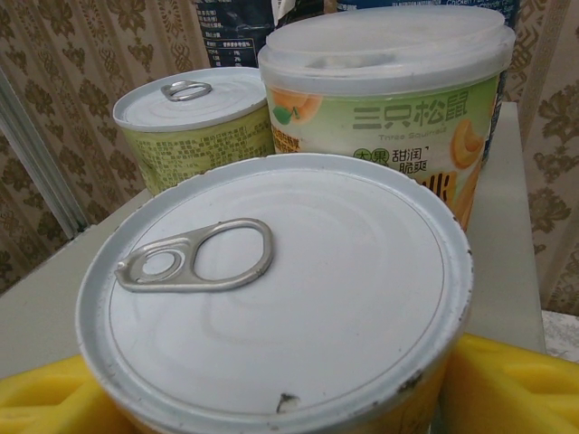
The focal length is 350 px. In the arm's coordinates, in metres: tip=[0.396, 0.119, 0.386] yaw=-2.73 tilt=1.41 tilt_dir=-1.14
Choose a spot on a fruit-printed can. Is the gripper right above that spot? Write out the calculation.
Fruit-printed can: pixel (396, 95)
Where the gripper would land: (296, 351)
Error right in the picture: about 0.029 m
Error up in the picture: about 0.028 m
Picture right, in the arm's axes = (cos(yaw), sin(yaw)) = (cos(-2.73), sin(-2.73)) = (-0.916, -0.400)
Picture up, in the arm's axes = (-sin(yaw), cos(yaw)) = (0.400, -0.916)
Move = error right * picture right + error up * picture up = 0.029 * (-0.916, -0.400) + 0.028 * (0.400, -0.916) = (-0.015, -0.037) m
Goal = tip + move = (0.396, 0.119) + (-0.015, -0.037) = (0.381, 0.082) m
Length of the move = sqrt((-0.015)^2 + (-0.037)^2) = 0.040 m
Lined up (within 0.02 m)? 0.040 >= 0.02, so no
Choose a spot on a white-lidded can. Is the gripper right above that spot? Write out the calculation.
White-lidded can: pixel (336, 334)
Where the gripper would land: (296, 351)
Error right in the picture: about 0.009 m
Error up in the picture: about -0.024 m, after correcting for the viewing angle (in raw pixels, the point is above the landing spot)
Picture right, in the arm's axes = (cos(yaw), sin(yaw)) = (cos(-2.73), sin(-2.73)) = (-0.916, -0.400)
Picture up, in the arm's axes = (-sin(yaw), cos(yaw)) = (0.400, -0.916)
Move = error right * picture right + error up * picture up = 0.009 * (-0.916, -0.400) + (-0.024) * (0.400, -0.916) = (-0.018, 0.018) m
Goal = tip + move = (0.396, 0.119) + (-0.018, 0.018) = (0.378, 0.137) m
Length of the move = sqrt((-0.018)^2 + 0.018^2) = 0.025 m
Lined up (within 0.02 m)? 0.025 >= 0.02, so no
